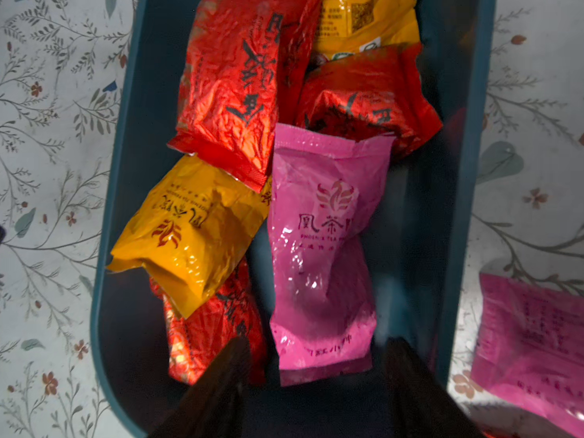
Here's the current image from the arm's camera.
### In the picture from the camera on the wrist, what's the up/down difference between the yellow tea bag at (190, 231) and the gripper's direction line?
Up 2.0 centimeters

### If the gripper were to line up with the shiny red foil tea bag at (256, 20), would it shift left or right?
Left

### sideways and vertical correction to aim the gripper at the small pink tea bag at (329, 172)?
Right 0.3 centimeters, up 4.7 centimeters

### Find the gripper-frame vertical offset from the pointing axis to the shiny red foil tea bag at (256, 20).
Up 10.2 centimeters

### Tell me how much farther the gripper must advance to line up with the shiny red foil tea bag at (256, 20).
Approximately 7.8 centimeters

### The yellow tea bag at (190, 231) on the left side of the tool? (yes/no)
Yes

